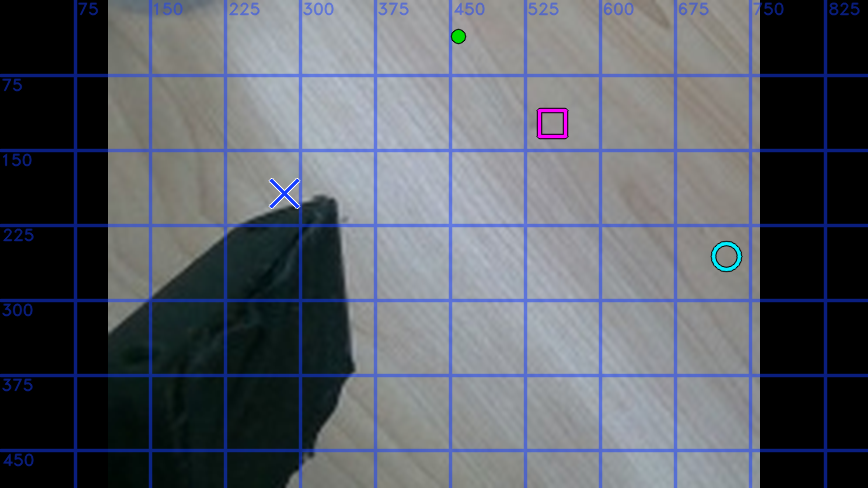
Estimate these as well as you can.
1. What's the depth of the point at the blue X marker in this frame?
24.1 cm
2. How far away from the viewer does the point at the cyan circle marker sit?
23.4 cm
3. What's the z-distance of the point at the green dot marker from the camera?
25.4 cm
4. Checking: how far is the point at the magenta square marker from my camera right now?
24.6 cm
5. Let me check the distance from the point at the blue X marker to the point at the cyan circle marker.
13.9 cm
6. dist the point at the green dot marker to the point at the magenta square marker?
4.4 cm
